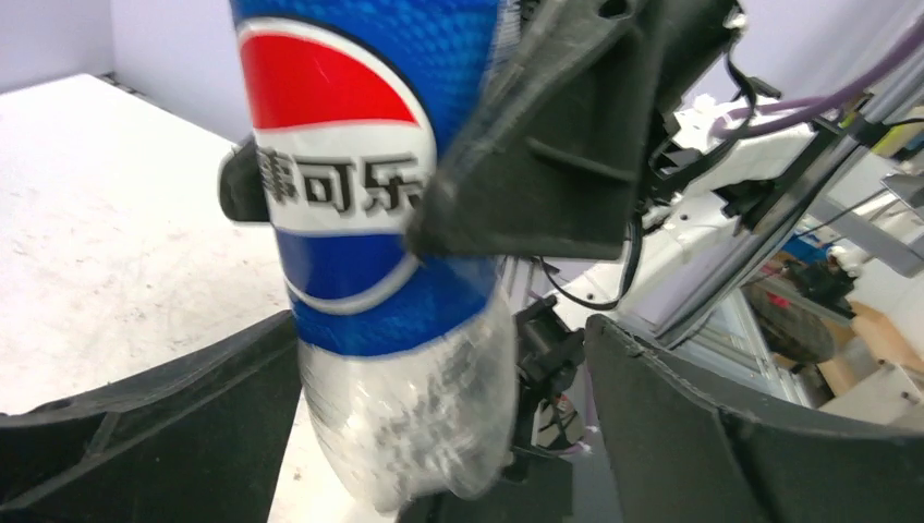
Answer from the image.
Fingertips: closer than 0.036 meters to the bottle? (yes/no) no
